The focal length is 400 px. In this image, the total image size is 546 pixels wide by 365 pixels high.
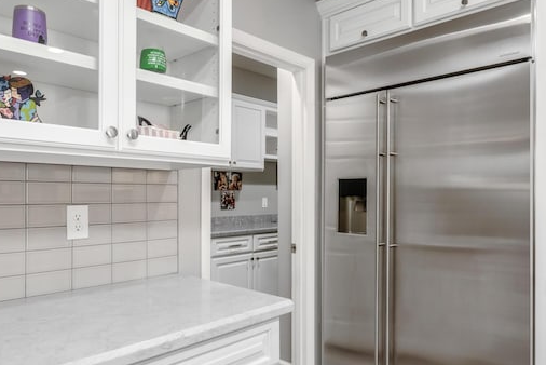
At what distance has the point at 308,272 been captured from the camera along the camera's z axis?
8.14 feet

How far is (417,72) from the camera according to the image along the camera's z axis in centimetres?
213

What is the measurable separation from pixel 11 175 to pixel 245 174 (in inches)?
128

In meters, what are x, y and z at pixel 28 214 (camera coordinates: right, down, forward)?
(-0.83, 0.11, 1.33)

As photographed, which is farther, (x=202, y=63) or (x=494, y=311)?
(x=494, y=311)

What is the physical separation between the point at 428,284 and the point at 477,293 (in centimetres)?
22

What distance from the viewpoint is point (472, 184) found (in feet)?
6.36

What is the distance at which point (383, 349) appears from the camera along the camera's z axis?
2199mm

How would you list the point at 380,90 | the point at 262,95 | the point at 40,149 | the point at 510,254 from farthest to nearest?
1. the point at 262,95
2. the point at 380,90
3. the point at 510,254
4. the point at 40,149

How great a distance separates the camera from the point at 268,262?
393 cm

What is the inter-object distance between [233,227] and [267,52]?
2.36 m

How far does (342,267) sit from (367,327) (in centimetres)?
36

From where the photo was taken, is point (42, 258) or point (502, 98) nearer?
point (42, 258)

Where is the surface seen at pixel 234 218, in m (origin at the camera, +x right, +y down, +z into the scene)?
(-0.42, 0.39, 4.32)

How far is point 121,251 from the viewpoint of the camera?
1579 mm

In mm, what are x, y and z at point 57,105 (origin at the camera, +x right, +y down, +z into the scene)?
(-619, -222, 1134)

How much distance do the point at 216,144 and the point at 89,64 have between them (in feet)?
1.70

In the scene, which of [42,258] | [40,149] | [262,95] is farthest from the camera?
[262,95]

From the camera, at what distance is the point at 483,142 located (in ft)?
6.26

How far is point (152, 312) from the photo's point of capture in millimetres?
1207

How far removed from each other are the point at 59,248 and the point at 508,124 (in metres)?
1.90

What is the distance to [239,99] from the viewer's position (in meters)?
4.04

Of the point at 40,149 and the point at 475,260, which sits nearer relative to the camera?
the point at 40,149
